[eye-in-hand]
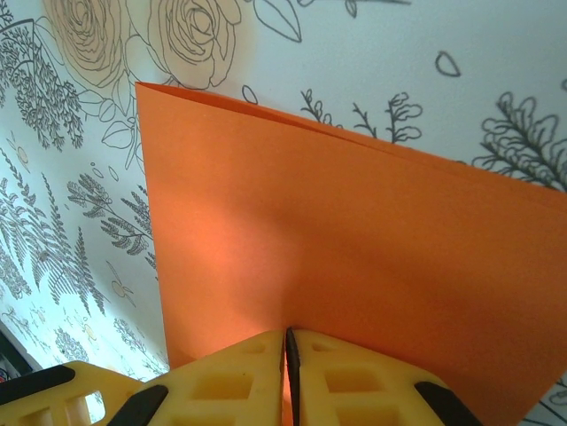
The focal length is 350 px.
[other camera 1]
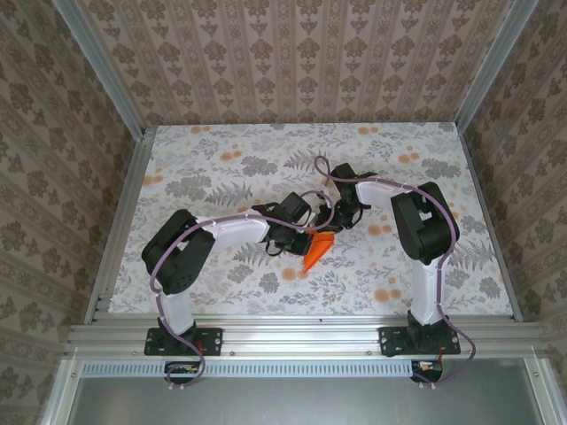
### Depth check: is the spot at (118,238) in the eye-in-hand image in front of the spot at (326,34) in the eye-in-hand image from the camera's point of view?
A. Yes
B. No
B

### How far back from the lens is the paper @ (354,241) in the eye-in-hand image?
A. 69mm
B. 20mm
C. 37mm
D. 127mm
A

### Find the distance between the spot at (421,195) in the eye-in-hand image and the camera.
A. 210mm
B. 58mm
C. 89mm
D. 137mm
B

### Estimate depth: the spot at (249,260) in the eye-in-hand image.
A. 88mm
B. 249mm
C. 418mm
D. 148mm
A

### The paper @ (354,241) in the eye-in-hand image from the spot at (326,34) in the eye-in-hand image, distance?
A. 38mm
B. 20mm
A

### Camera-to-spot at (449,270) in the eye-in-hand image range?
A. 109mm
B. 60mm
B

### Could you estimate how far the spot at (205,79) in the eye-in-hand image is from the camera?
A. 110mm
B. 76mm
B

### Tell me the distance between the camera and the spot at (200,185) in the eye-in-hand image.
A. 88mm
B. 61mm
A

